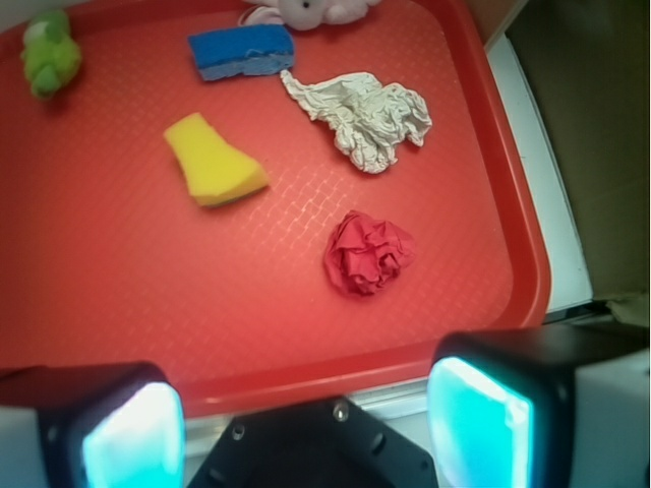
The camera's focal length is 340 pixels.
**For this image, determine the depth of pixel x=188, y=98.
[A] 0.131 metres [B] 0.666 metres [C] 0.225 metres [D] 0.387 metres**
C

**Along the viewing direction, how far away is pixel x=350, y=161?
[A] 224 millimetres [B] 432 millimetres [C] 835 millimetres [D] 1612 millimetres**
A

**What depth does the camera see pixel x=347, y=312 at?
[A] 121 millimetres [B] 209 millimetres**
B

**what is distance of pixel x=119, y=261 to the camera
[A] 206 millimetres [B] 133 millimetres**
A

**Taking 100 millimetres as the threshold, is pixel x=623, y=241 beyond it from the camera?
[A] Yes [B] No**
A

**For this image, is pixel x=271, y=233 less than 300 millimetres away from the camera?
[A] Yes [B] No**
A

